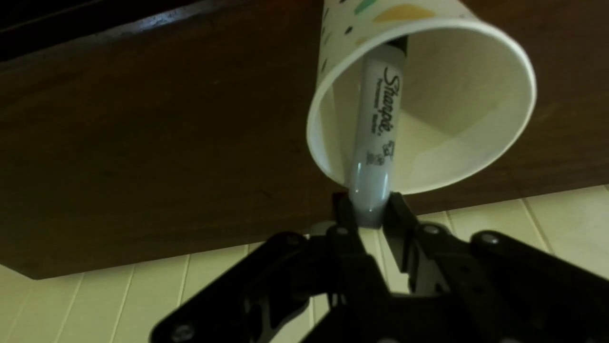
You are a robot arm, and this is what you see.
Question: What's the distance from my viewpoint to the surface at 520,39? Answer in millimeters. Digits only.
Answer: 234

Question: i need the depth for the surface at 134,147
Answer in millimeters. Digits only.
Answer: 298

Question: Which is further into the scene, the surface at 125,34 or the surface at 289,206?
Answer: surface at 289,206

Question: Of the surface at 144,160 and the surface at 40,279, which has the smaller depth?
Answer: surface at 144,160

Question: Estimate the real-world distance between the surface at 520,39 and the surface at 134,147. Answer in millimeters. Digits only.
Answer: 304

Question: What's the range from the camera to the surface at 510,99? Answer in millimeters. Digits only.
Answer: 140

